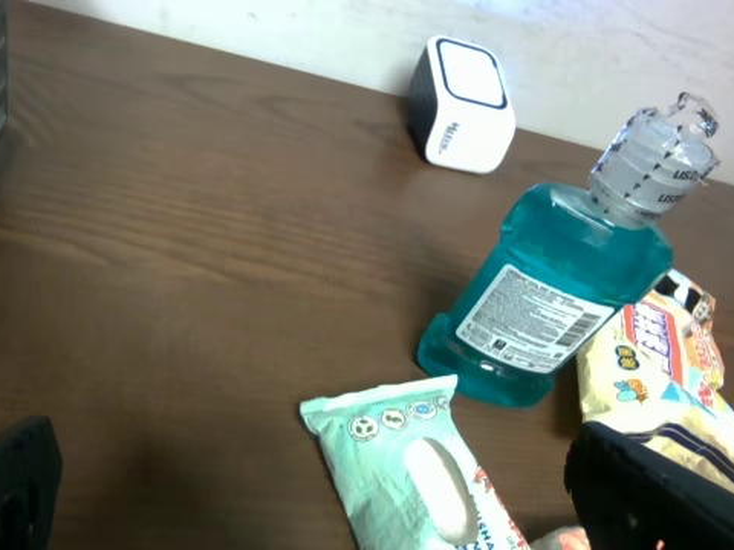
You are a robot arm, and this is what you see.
Would the jaws have to travel up or down in the wrist-cam image to be aimed directly at the green packet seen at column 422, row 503?
A. up
B. down
-> B
What lateral offset do the fingertips have to make up to be aligned with the blue mouthwash bottle?
A. right 114 mm
B. left 114 mm
-> A
Lateral shift needed to align the end effector with the green packet?
A. right 40 mm
B. left 40 mm
-> A
How far is it, along the gripper's heading, from the fingertips to the blue mouthwash bottle?
A. 206 mm
B. 54 mm
C. 85 mm
D. 132 mm
-> D
